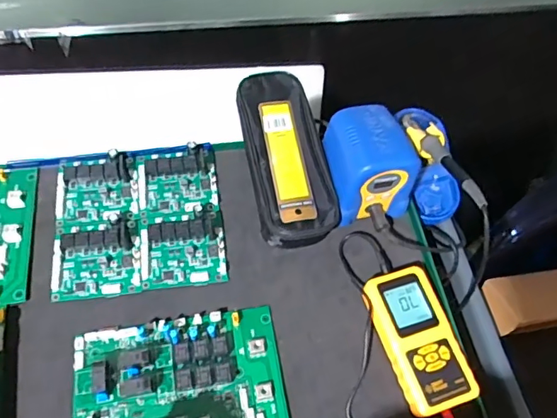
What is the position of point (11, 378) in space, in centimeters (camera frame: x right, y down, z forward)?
(-26.4, 16.7, 47.8)

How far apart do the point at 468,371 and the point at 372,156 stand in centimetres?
23.8

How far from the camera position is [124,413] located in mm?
466

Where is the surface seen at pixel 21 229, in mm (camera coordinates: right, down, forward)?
(-291, 23, 550)

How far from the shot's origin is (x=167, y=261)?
546mm

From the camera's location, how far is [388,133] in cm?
51.9

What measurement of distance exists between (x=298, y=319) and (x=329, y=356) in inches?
1.99

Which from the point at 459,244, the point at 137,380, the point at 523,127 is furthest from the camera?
the point at 523,127

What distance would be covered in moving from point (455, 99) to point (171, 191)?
2.914 feet

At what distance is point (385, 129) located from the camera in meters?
0.524

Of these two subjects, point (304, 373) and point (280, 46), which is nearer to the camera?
point (304, 373)

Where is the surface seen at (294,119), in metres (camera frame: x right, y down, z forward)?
(0.020, -0.110, 0.597)

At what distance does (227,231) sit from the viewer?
0.583m

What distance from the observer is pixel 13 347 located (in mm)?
492

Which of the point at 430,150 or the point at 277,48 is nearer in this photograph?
the point at 430,150

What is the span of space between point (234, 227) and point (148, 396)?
0.688ft

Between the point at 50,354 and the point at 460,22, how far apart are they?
1.086 m

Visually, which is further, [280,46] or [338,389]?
[280,46]

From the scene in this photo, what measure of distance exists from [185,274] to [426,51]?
3.136 feet

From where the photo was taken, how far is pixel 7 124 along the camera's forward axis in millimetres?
930

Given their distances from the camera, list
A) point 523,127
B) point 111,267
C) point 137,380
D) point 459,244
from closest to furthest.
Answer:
1. point 137,380
2. point 111,267
3. point 459,244
4. point 523,127

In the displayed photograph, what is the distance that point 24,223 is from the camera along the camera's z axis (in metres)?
0.555

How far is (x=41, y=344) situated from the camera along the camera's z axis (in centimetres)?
49.3
